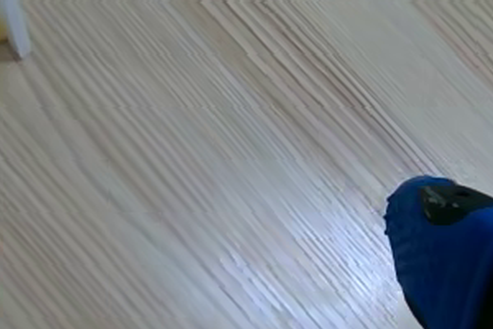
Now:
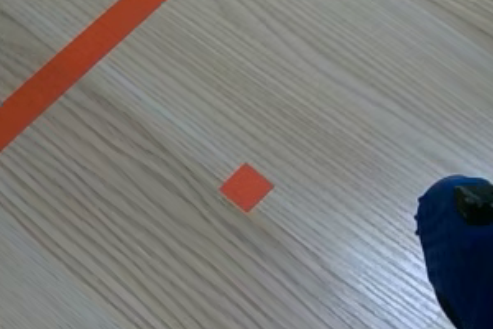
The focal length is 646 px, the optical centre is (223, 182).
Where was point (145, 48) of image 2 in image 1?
out of view
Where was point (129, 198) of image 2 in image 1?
out of view
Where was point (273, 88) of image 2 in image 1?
[21, 192]
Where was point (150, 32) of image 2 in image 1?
out of view
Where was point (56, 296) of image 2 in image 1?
out of view
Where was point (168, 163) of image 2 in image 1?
out of view
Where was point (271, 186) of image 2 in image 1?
out of view
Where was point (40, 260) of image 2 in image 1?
out of view
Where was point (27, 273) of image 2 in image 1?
out of view
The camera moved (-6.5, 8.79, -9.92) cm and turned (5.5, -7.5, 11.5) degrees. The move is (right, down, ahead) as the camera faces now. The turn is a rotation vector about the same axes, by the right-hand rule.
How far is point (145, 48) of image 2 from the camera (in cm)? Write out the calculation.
In image 1: out of view, so can't triangulate
Depth by eye ≈ 34.8 cm
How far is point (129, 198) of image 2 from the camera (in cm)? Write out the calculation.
In image 1: out of view, so can't triangulate
Depth by eye ≈ 31.4 cm
